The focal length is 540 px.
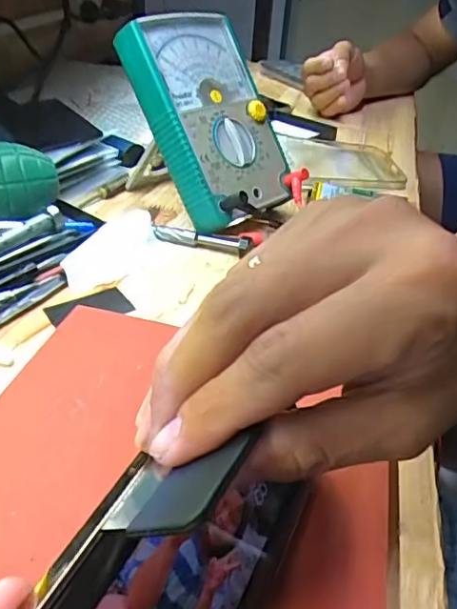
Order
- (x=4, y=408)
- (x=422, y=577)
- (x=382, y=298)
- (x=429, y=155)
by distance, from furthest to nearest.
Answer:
(x=429, y=155), (x=4, y=408), (x=422, y=577), (x=382, y=298)

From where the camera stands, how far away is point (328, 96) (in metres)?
0.744

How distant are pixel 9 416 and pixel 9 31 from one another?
59.8cm

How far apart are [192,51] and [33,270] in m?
0.219

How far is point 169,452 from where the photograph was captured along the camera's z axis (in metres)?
0.145

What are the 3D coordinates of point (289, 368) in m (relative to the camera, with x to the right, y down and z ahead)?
(0.015, 0.016, 0.131)

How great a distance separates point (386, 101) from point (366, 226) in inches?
33.38

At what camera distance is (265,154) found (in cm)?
45.6

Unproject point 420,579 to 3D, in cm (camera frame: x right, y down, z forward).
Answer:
(7.8, 11.1, 21.6)

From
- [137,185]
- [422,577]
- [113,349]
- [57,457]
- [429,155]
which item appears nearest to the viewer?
[422,577]

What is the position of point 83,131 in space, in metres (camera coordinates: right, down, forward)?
(-0.132, -0.158, 0.490)

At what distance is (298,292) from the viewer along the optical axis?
0.144 metres

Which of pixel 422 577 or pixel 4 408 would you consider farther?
pixel 4 408

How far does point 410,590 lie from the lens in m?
0.213

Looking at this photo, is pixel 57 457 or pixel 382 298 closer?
pixel 382 298

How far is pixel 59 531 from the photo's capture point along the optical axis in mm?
213

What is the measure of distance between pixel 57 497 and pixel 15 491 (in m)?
0.019

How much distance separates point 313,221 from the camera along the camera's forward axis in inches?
6.53

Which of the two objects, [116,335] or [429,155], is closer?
[116,335]

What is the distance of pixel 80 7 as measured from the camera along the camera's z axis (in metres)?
0.848

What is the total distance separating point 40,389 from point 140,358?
5.5 centimetres

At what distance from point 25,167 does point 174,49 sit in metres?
0.147

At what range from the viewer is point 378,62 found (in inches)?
33.12
